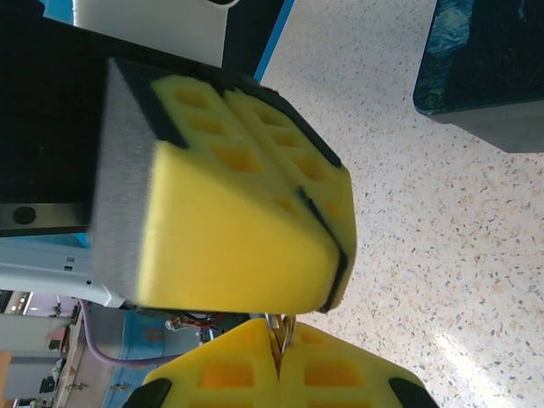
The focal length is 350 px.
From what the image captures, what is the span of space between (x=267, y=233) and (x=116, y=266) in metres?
0.037

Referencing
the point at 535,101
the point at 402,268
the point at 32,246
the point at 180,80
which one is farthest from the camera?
the point at 32,246

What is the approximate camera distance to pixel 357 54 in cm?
36.8

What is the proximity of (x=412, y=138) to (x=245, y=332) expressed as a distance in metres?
0.239

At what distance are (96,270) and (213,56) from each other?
75 mm

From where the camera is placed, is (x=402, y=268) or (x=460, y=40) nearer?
(x=460, y=40)

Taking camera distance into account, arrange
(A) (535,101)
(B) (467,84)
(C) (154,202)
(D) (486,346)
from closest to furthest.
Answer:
(C) (154,202)
(A) (535,101)
(B) (467,84)
(D) (486,346)

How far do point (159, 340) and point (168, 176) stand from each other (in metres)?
0.668

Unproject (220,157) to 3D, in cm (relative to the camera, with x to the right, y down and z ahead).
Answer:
(-1.0, -0.9, 7.0)

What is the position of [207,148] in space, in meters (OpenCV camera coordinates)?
(-0.012, -0.010, 0.066)

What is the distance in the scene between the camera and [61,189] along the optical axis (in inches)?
4.30

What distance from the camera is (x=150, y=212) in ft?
0.208

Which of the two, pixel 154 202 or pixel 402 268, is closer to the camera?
pixel 154 202

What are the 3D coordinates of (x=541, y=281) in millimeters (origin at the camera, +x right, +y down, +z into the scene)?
(138, 40, 175)

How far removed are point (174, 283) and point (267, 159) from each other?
32 millimetres

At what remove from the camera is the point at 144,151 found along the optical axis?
0.065 meters

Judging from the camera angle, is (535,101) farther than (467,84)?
No

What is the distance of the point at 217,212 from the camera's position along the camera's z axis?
0.061 meters

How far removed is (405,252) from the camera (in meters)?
0.253

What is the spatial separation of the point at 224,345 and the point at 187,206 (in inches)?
1.36

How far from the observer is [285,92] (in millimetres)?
506

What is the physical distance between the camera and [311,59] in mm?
459

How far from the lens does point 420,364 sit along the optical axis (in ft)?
0.727
